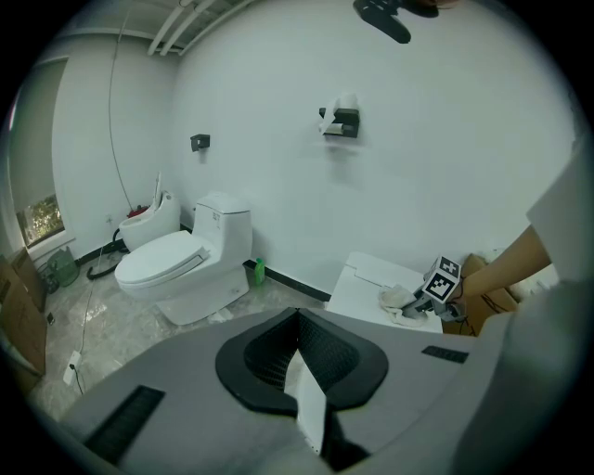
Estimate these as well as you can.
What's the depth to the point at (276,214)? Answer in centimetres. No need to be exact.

Somewhere near 89 cm.

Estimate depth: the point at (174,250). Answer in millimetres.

That's 535 mm.

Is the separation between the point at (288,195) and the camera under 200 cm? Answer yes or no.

Yes

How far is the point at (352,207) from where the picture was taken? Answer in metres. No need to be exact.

Approximately 0.67 m.

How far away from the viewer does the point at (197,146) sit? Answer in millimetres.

921 mm or so.

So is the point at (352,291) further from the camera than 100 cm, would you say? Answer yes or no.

No

